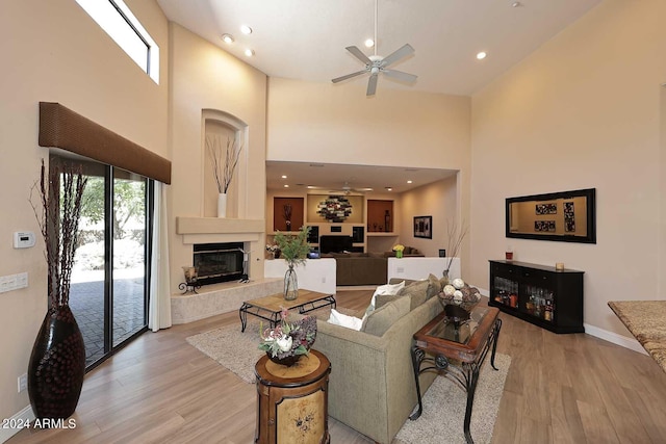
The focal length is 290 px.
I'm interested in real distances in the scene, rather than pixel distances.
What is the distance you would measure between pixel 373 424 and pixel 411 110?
250 inches

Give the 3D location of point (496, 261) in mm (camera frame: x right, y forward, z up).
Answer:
(3140, 5637, -758)

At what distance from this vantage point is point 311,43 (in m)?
5.05

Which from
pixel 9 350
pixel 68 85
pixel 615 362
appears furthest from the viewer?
pixel 615 362

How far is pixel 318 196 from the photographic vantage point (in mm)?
11320

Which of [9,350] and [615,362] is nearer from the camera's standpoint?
[9,350]

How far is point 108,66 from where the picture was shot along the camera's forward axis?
320 cm

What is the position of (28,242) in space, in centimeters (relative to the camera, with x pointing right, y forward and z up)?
(-236, 229, -16)

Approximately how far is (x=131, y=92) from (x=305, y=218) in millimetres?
7741

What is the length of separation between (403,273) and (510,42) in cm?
504

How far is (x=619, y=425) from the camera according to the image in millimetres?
2361

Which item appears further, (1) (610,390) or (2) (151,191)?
(2) (151,191)

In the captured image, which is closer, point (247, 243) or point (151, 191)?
point (151, 191)

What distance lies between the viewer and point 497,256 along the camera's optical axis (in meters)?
6.21

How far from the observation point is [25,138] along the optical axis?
226 cm

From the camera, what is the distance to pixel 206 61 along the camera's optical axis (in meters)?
5.13

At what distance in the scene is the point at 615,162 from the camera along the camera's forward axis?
13.5 feet

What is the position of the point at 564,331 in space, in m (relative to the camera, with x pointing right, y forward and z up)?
(3.44, 4.37, -1.62)

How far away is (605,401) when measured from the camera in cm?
268

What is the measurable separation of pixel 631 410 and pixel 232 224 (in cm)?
561

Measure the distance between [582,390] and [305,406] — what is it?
2862 mm

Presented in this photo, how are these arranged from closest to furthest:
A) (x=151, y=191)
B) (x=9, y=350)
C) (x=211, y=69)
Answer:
(x=9, y=350), (x=151, y=191), (x=211, y=69)

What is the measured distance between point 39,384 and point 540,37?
25.2 feet
